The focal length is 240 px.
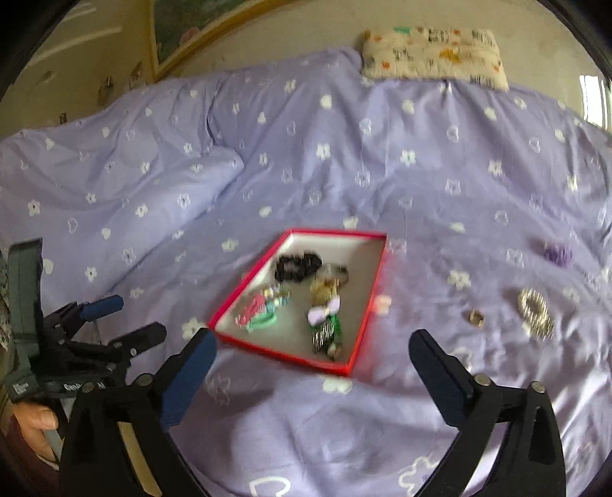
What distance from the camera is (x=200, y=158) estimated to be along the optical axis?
75.3 centimetres

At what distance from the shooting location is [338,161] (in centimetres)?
61.6

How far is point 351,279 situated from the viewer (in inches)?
14.98

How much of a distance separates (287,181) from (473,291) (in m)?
0.584

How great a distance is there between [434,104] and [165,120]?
955 millimetres

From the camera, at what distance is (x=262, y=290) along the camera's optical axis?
0.391 meters

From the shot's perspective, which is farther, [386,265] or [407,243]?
[407,243]

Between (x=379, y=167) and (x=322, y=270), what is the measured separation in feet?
1.171

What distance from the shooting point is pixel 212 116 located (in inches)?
30.14

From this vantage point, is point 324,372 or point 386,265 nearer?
point 324,372

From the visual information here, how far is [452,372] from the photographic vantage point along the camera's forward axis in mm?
68

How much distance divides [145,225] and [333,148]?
583mm

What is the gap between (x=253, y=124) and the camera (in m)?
0.699

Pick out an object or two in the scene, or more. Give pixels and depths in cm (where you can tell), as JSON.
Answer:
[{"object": "patterned pillow", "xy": [432, 53]}, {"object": "small ring", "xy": [477, 317]}, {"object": "purple scrunchie", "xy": [558, 254]}, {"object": "green clip", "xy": [337, 330], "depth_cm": 29.0}, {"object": "black scrunchie", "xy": [297, 264], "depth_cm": 42.6}, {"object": "red tray", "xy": [365, 305]}]

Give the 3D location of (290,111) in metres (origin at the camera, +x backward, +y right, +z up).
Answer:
(-0.614, -0.063, 0.465)

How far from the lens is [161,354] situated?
29.4cm

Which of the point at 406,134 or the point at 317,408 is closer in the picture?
the point at 317,408

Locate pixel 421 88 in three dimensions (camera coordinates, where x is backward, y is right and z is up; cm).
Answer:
(-46.9, 31.0, 48.4)
